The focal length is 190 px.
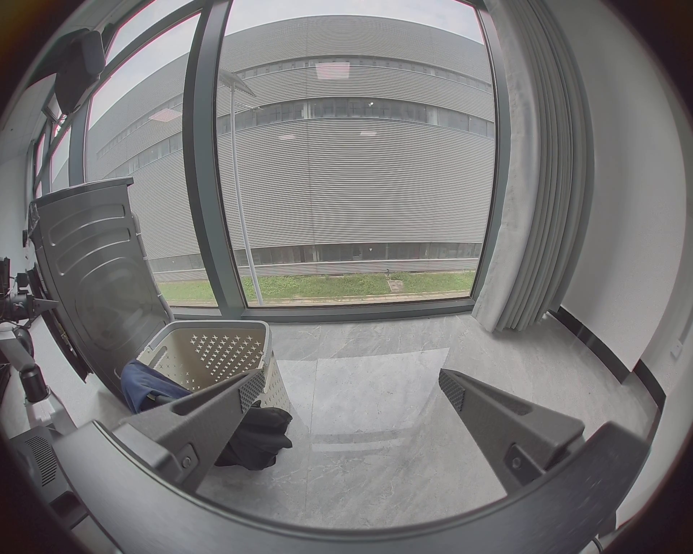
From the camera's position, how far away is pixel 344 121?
673 millimetres

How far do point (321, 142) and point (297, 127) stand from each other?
0.127 metres

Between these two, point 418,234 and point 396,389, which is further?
point 418,234

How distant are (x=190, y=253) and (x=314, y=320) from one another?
0.812 meters

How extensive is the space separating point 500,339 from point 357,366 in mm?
777

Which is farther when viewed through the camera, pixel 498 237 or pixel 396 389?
pixel 498 237

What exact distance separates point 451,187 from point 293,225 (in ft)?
2.648

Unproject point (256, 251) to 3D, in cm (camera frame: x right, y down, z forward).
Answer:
(-46.9, -13.3, 91.2)

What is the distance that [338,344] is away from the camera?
861 mm

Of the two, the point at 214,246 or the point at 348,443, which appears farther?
the point at 214,246

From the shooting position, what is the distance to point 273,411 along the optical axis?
30.3 cm

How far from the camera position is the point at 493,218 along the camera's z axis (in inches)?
33.52

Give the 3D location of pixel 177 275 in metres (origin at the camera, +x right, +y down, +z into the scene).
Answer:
(-1.058, -0.012, 0.924)

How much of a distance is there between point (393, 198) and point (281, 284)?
73.1 cm

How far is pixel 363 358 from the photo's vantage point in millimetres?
783

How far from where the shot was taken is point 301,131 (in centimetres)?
68.2

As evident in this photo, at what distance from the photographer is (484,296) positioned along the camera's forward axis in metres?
0.852

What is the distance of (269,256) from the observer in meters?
0.930

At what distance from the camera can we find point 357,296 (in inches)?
41.76

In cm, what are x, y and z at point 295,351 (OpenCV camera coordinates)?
(-24.2, 34.7, 82.6)

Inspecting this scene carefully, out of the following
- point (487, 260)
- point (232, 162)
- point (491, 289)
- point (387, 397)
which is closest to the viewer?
point (387, 397)

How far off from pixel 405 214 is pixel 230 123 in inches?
37.45

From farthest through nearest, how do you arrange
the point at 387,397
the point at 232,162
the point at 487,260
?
the point at 487,260, the point at 232,162, the point at 387,397
